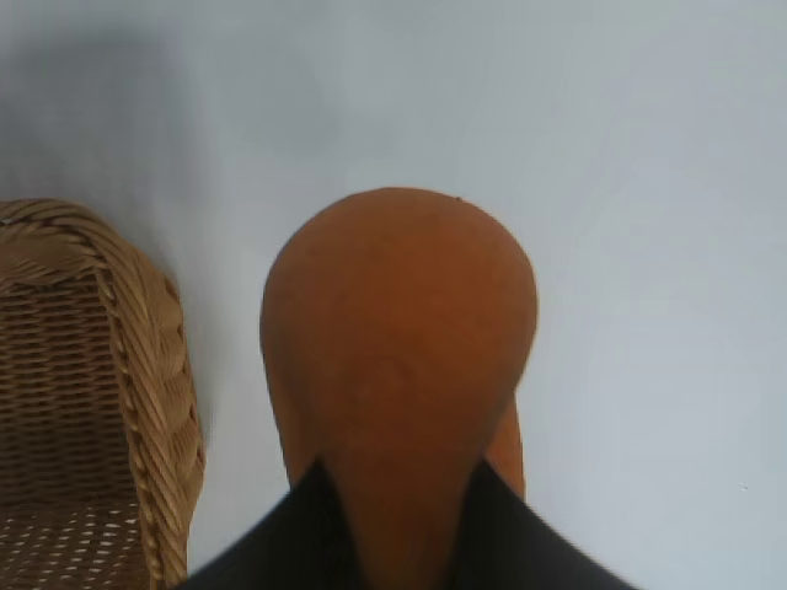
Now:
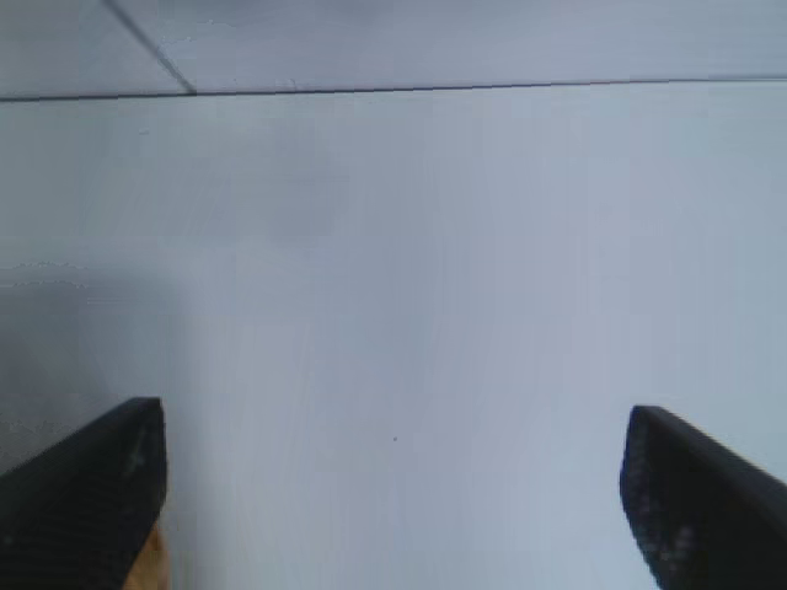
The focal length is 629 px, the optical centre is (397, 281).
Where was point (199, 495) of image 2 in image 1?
[197, 257]
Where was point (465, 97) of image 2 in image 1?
out of view
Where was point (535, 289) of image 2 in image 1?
[539, 24]
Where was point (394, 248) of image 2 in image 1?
out of view
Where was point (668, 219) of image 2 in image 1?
out of view
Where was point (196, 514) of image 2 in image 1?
[195, 275]
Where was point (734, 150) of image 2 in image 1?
out of view
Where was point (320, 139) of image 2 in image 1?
out of view
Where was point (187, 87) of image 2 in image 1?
out of view
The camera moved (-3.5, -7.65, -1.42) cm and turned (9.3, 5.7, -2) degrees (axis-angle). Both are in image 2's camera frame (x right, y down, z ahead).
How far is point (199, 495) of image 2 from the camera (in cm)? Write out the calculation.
In image 1: (197, 257)
Lens distortion: small
Without the rotation = (197, 257) rotated by (-9.3, -5.7, 2) degrees = (123, 352)
Shift in y = 352 - 495 = -143 px
Pixels from centre = 352 - 281 = 71 px
Depth = (focal length * move down - pixels from centre * move ahead) / shift = (629 * (-7.65) - 71 * (-1.42)) / (-143) = (-4811.85 - (-100.82)) / (-143) = -4711.03 / (-143) = 32.9 cm
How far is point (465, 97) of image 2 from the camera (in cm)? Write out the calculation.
In image 1: out of view, so can't triangulate
Estimated depth ~ 35.9 cm
